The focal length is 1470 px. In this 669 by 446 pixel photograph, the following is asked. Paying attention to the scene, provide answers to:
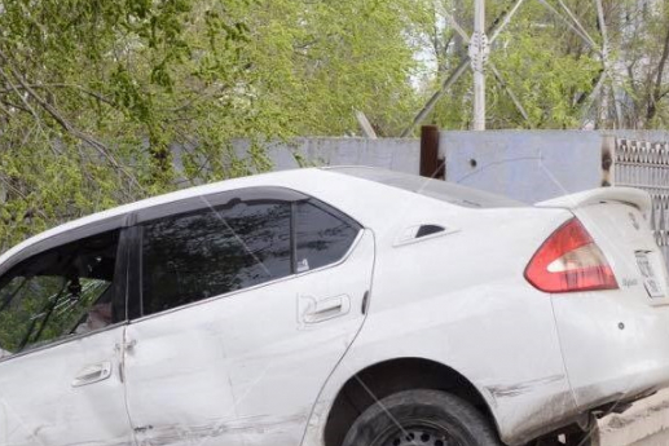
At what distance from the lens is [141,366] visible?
678 cm

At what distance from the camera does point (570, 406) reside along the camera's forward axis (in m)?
6.19

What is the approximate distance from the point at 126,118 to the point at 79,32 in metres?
0.74

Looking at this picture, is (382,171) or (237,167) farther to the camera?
(237,167)

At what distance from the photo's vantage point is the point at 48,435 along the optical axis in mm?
6951

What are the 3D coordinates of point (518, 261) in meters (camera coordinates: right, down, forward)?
(0.78, 0.17, 6.29)

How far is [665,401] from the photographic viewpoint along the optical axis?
413 inches

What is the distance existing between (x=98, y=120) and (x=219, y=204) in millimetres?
3386

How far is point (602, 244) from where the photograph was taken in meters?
6.49

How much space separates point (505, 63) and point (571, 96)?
2655mm

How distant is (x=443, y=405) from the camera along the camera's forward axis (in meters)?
6.25

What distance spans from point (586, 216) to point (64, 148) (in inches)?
170

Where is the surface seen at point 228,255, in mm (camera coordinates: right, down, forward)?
(-494, 150, 6833)

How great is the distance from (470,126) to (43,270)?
2951cm

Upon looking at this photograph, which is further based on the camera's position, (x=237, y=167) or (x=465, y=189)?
(x=237, y=167)

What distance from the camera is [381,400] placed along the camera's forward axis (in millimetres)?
6354

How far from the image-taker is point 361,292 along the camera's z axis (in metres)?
6.46

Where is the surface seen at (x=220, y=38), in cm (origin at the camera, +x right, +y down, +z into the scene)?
(-151, -245, 1950)

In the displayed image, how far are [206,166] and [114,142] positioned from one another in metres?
0.70

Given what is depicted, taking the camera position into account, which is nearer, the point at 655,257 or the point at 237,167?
the point at 655,257

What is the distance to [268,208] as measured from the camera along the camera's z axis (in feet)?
22.4
